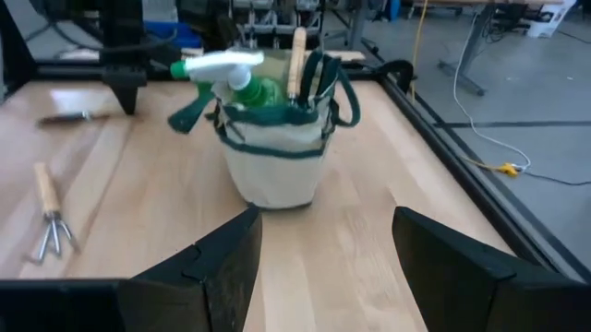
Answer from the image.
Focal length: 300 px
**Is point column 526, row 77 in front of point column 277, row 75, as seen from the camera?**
No.

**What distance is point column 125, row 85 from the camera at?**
42.7 centimeters.

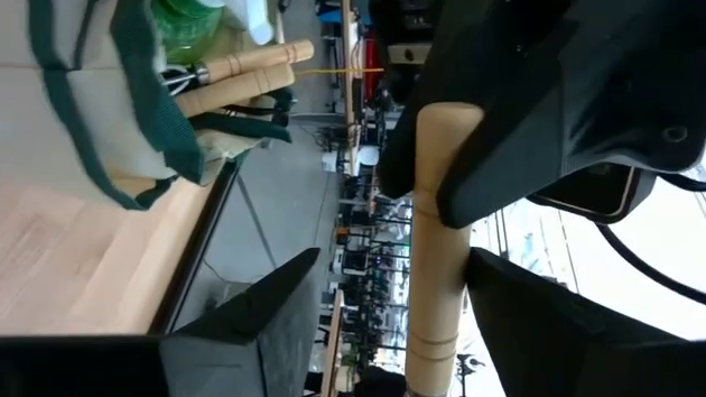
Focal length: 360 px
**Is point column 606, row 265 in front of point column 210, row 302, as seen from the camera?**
No.

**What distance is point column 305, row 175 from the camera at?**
474.5 centimeters.

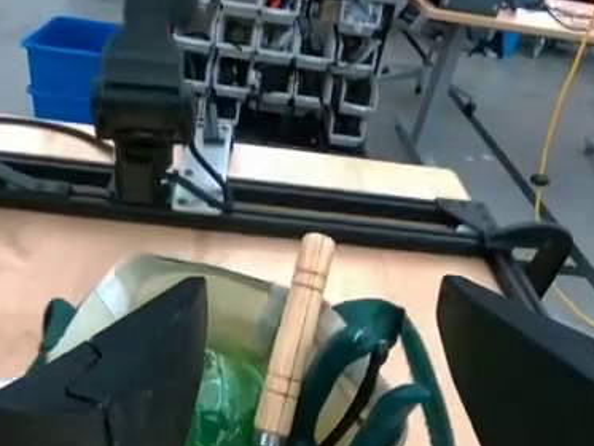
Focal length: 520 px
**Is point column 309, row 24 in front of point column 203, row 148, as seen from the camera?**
No.

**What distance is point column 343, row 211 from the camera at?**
56.9 centimeters.

